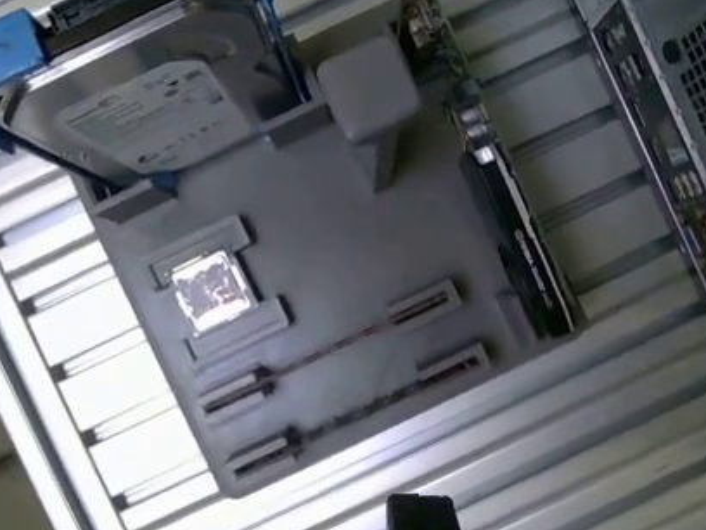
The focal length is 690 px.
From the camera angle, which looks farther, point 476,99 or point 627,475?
point 627,475

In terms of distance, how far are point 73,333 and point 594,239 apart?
28.8cm

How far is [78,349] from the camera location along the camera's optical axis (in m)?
0.374

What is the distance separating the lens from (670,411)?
0.363m

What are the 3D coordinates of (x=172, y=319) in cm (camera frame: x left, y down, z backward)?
(9.5, 2.9, -36.3)

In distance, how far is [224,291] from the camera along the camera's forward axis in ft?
1.164

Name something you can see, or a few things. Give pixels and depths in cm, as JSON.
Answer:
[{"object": "grey tray", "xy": [336, 236], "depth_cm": 36.4}]

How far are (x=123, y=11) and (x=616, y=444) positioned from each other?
313 mm

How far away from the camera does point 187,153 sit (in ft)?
1.123

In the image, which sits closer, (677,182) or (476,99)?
(476,99)

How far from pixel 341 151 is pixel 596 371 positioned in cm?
18.1

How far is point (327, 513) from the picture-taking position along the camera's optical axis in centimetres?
36.7

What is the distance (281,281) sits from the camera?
365 millimetres

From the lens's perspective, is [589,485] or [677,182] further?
[589,485]

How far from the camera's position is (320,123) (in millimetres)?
359

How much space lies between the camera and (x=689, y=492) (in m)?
0.361

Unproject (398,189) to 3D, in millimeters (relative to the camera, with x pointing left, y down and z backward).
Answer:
(-24, -39, -364)

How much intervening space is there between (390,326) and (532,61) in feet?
0.532
